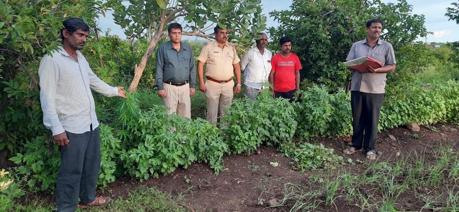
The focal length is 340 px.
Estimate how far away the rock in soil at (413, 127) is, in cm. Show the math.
Endpoints: (407, 124), (419, 130)
Actual span ≈ 26.3 cm
Apparent span = √((419 − 407)² + (130 − 124)²) = 13 px
Depth = focal length × actual span ÷ apparent span = 340 × 26.3 ÷ 13 = 687.8 cm
